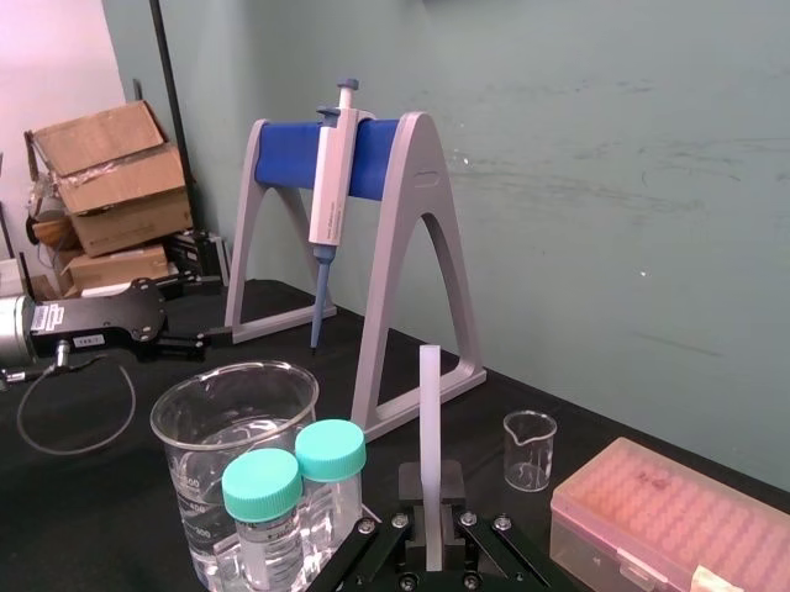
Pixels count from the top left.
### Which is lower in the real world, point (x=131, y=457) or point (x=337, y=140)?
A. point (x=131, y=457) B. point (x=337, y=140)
A

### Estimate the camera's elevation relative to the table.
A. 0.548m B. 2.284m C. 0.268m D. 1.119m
C

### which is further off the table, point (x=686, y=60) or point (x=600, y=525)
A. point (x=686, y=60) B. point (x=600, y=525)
A

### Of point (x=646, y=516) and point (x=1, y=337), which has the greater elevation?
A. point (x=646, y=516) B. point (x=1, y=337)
B

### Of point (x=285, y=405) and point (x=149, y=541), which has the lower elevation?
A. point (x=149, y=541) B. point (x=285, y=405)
A

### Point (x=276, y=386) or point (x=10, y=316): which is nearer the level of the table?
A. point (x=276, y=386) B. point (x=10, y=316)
A

